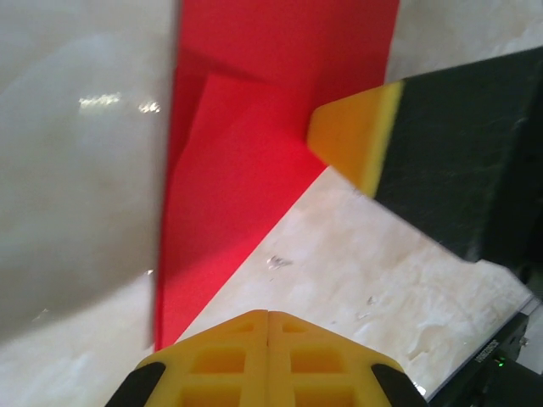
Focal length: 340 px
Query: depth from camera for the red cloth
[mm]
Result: 109 millimeters
